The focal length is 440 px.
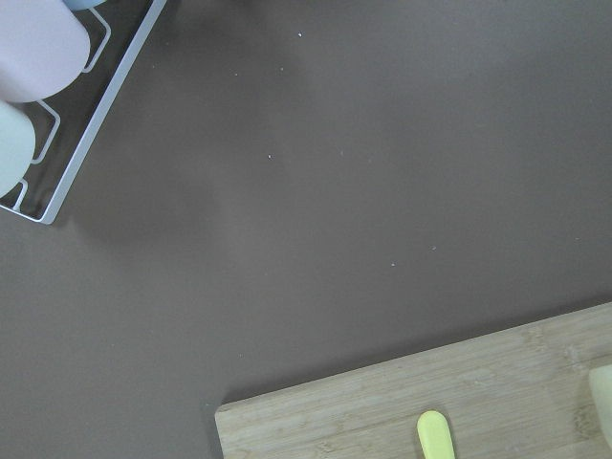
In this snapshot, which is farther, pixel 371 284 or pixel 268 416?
pixel 371 284

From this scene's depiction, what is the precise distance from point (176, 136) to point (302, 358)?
0.686 ft

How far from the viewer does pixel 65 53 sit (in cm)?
28.7

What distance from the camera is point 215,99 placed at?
1.234ft

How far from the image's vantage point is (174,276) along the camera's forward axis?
357mm

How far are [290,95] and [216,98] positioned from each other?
0.062 m

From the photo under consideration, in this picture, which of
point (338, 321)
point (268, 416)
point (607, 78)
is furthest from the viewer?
point (607, 78)

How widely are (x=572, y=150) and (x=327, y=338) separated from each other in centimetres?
25.2

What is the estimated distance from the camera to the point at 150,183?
367mm

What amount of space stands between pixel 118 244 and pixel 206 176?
3.53 inches

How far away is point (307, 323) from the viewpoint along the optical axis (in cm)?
34.9

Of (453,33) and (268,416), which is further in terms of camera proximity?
(453,33)

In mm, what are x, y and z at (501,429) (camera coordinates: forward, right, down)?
(320, 141, 143)

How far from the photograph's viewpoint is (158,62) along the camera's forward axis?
1.253ft

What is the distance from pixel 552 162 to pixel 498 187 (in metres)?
0.050

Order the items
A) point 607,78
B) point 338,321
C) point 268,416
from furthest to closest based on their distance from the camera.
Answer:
1. point 607,78
2. point 338,321
3. point 268,416

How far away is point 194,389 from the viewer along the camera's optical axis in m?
0.344

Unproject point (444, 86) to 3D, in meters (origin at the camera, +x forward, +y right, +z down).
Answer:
(0.374, 0.116, -0.122)

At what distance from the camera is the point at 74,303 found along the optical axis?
35.5cm

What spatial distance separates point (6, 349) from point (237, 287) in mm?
190

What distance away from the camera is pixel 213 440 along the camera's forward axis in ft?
1.111

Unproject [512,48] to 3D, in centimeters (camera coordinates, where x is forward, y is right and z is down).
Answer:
(37.7, 17.5, -15.6)
